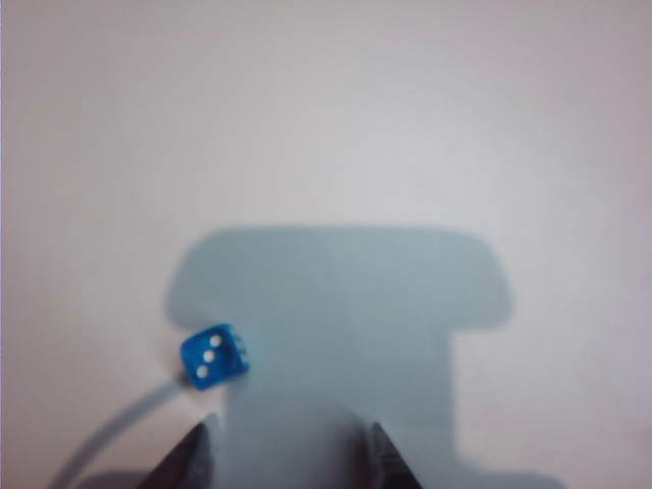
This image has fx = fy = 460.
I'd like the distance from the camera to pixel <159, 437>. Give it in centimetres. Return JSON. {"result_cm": 10.8}
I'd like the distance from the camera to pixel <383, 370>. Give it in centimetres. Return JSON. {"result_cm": 11.1}
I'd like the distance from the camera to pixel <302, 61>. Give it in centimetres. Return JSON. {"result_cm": 13.4}
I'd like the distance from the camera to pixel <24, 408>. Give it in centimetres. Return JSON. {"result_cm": 11.0}
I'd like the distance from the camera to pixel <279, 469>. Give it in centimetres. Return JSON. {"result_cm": 10.6}
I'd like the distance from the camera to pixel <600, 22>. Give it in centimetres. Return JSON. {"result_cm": 13.5}
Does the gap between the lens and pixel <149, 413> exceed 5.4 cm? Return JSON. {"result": true}
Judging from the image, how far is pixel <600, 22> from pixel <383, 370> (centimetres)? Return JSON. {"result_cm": 11.8}
